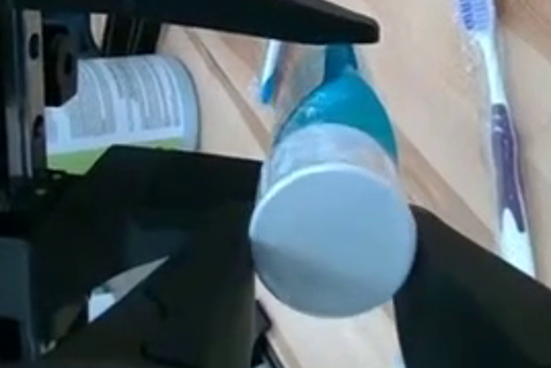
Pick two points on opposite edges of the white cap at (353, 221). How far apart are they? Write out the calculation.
Actual span ≈ 2.1 cm
Opposite edges: (251, 221), (412, 221)
Span in the image = 412 - 251 = 161 px
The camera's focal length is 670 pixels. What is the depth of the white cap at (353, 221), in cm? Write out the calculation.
Depth = focal length × actual span / span in the image = 670 × 2.1 / 161 = 8.7 cm
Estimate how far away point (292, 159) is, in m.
0.10
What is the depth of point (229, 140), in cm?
54.0
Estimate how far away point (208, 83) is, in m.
0.56
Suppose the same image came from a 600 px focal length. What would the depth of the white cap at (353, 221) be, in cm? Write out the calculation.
Depth = focal length × actual span / span in the image = 600 × 2.1 / 161 = 7.8 cm
